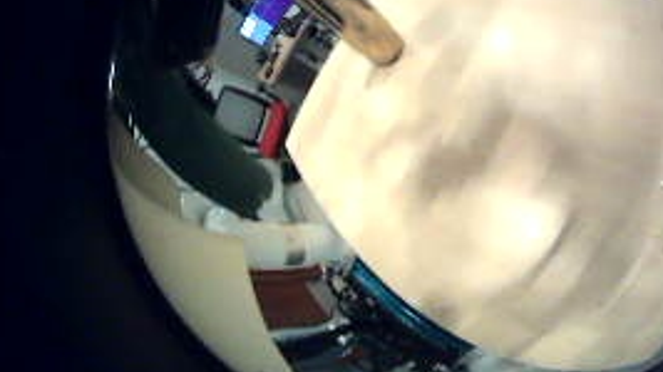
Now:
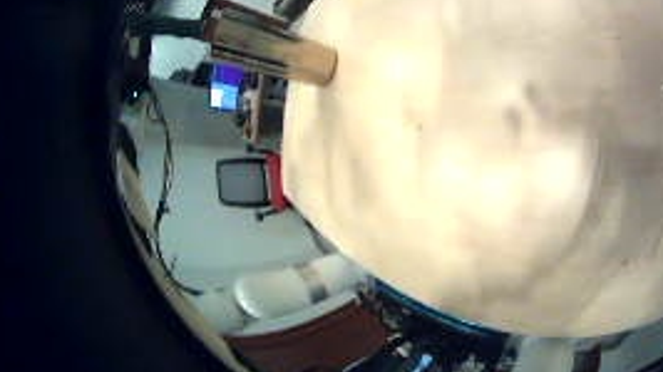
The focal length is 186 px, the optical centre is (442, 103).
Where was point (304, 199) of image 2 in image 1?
[308, 162]
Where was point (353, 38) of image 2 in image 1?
[425, 36]
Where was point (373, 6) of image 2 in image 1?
[454, 16]
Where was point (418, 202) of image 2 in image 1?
[445, 205]
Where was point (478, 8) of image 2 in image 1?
[553, 61]
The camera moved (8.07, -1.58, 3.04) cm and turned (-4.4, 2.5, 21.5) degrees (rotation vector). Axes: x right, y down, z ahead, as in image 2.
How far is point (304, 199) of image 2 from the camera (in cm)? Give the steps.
Same point in image 1: (308, 162)
Lens distortion: too large to triangulate
Depth by eye ≈ 42.8 cm
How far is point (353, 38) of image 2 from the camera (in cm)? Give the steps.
Same point in image 1: (425, 36)
Lens distortion: too large to triangulate
Depth by eye ≈ 38.7 cm
